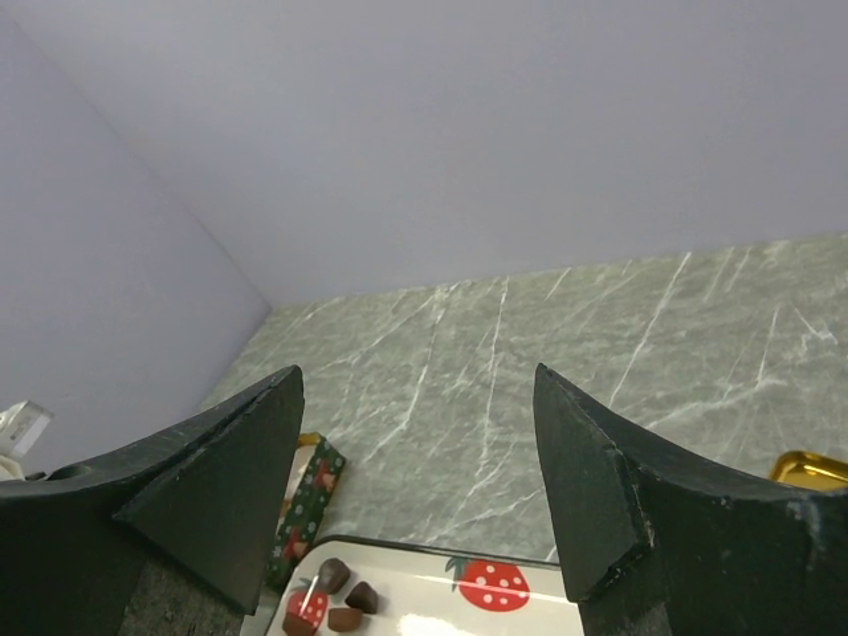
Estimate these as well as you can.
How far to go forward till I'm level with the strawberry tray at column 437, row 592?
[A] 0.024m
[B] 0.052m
[A]
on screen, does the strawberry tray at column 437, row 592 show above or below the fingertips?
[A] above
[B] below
[B]
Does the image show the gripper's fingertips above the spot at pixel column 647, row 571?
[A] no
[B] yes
[B]
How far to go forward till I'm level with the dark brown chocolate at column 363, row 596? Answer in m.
0.022m
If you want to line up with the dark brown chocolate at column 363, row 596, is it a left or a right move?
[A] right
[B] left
[B]
